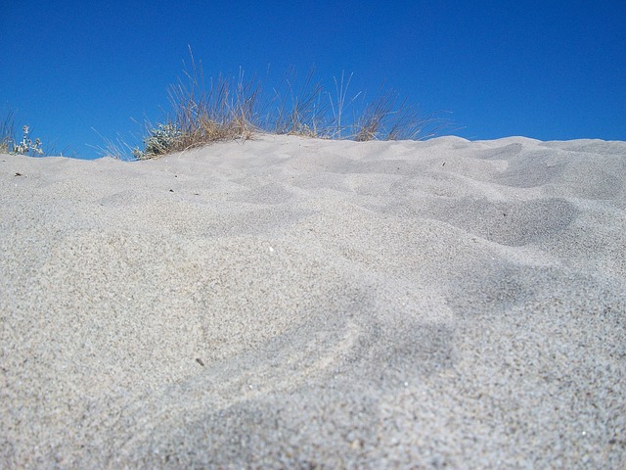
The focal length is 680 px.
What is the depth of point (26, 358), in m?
1.68
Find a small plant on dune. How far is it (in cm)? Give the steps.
Pixel: (159, 142)
Endpoints: (135, 157), (180, 130)
Apparent size = √((180 - 135)² + (157 - 130)²) = 52 px
True size ≈ 30.0 cm
Distance = focal length · true size / apparent size = 680 · 30.0 / 52 = 392.3 cm
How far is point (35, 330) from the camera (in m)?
1.71
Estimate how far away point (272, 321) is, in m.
1.77
